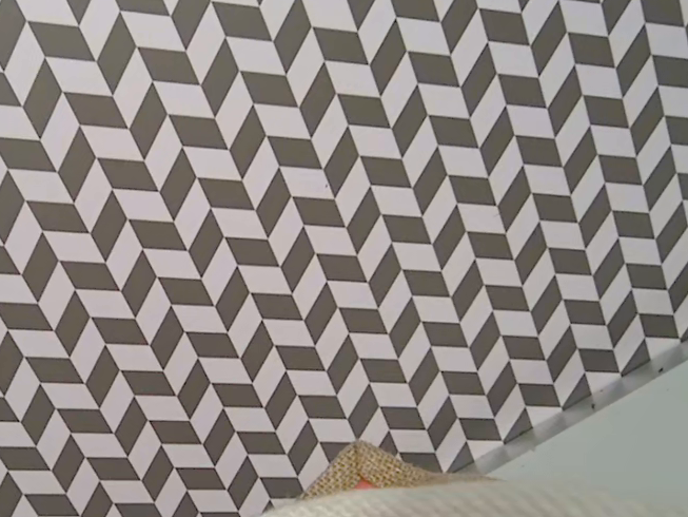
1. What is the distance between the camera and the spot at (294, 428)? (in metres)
Close to 0.496 metres.
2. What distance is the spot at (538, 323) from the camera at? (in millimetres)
Estimated at 557 millimetres.
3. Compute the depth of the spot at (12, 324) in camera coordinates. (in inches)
I'd estimate 15.7 inches.
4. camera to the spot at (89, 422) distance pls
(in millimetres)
Somewhere near 432 millimetres.
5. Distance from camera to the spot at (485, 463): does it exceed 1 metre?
no
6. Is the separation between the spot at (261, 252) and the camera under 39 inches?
yes
